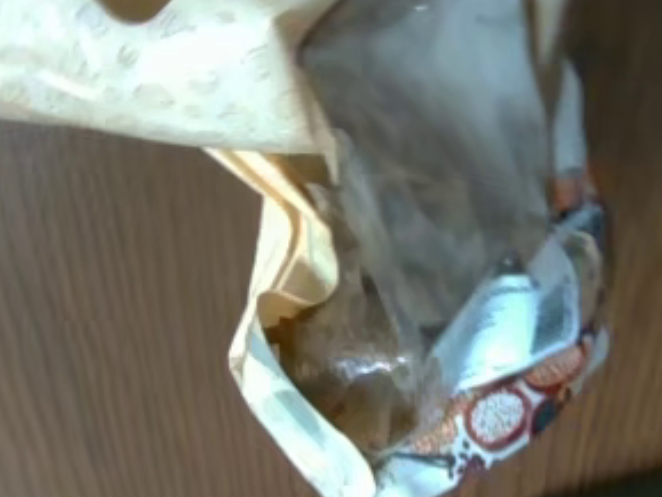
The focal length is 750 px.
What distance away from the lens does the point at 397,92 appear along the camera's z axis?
17.5 cm

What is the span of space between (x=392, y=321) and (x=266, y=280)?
0.038 m

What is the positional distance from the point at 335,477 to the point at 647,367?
0.137 metres

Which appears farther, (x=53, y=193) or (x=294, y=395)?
(x=53, y=193)

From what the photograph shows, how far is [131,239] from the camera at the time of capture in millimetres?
195

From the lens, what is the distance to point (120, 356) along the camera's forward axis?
0.687 ft

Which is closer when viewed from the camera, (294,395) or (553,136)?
(294,395)

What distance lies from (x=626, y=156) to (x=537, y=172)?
0.035 m

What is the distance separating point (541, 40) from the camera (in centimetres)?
19.2

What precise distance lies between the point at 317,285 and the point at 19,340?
0.083m

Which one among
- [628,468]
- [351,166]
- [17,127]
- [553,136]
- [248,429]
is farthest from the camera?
[628,468]

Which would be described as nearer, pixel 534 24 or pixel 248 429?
pixel 534 24

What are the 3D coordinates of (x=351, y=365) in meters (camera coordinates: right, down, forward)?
(0.005, 0.027, 0.170)

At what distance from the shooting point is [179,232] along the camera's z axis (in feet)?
0.646

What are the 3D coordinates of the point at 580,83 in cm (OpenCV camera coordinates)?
(6.8, -4.4, 20.1)

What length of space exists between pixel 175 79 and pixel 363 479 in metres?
0.093

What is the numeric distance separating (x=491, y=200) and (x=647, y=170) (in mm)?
59

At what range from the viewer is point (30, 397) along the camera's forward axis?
210 mm

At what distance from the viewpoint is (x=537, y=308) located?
0.197 metres

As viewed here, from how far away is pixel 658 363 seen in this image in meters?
0.252

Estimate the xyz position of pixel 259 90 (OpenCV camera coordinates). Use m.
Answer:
(-0.012, -0.026, 0.128)

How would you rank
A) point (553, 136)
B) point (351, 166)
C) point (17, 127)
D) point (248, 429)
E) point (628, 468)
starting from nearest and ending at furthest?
point (351, 166), point (17, 127), point (553, 136), point (248, 429), point (628, 468)

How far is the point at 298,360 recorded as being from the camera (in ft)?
0.562
